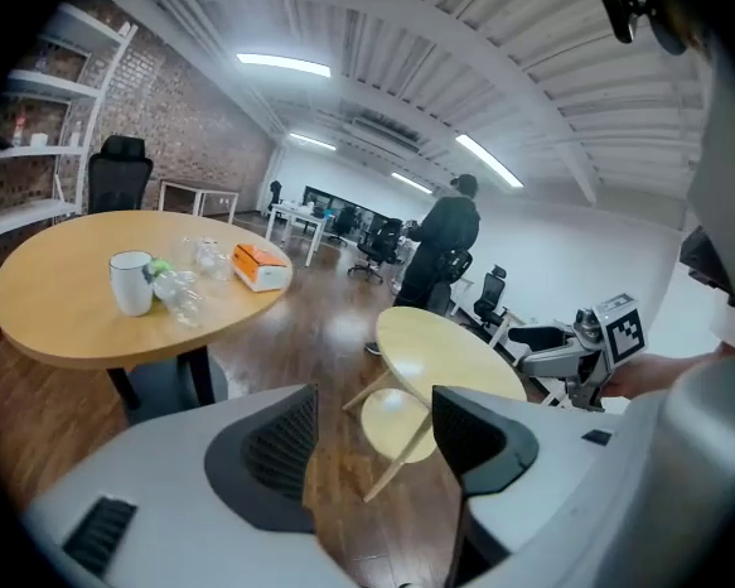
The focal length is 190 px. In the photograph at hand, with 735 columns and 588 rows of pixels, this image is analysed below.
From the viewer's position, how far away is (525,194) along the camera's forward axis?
2595mm

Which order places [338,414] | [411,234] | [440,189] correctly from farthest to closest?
[440,189] > [411,234] > [338,414]

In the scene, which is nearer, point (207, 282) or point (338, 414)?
point (207, 282)

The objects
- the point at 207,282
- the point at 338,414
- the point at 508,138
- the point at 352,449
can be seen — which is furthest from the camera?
the point at 508,138

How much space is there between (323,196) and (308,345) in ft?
16.569

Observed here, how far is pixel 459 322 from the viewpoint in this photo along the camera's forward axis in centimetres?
322.8

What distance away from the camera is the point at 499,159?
2375mm

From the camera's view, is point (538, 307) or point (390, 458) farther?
point (538, 307)

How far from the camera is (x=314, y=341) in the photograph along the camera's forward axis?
1.478 m

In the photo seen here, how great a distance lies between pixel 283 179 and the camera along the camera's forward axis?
16.223 ft

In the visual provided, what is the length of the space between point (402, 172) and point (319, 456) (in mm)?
6134

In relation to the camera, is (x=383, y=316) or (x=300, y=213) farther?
(x=300, y=213)

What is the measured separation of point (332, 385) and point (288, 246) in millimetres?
3008

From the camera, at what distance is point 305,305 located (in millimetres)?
1893

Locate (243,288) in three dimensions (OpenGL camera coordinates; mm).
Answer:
(-314, 13, -441)

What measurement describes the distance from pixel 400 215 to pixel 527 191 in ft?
11.571

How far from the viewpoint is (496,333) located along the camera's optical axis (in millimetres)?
1972

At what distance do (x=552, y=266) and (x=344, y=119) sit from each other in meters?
4.756

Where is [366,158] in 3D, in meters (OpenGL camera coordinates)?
(-0.073, 3.902, -4.769)

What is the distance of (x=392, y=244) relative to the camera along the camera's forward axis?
3.398 m

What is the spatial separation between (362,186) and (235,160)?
339.1 cm

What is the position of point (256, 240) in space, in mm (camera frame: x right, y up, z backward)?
(-516, 245, -801)

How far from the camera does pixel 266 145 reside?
4.256m
